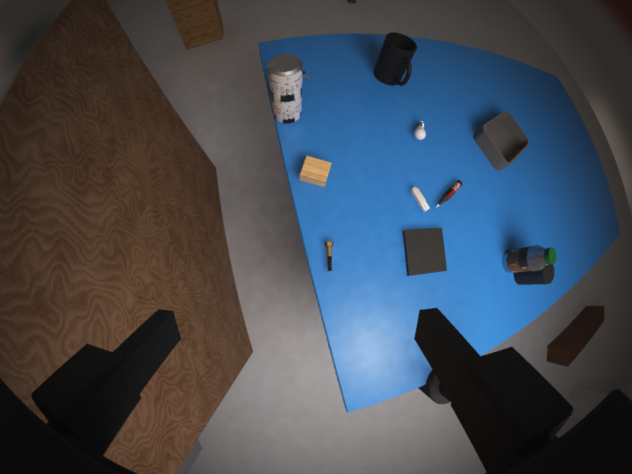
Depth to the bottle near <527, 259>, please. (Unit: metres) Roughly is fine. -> Looks like 0.34 metres.
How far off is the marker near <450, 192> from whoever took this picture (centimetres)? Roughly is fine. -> It's about 41 centimetres away.
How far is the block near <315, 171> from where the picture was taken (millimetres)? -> Roughly 385 millimetres from the viewpoint.
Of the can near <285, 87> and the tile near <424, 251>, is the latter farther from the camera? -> yes
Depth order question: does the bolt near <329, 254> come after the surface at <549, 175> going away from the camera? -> no
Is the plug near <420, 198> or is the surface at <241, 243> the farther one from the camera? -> The surface at <241, 243> sits farther back.
